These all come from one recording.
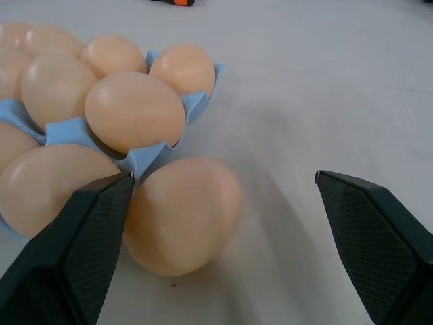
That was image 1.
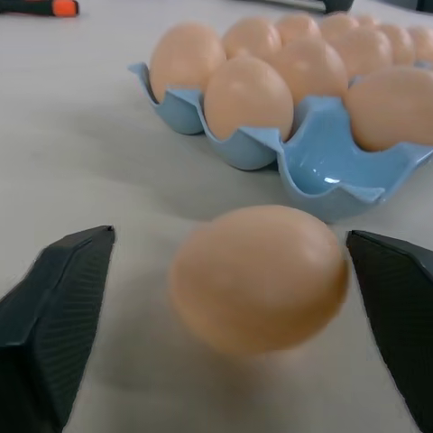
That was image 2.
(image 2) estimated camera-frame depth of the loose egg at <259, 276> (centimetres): 8
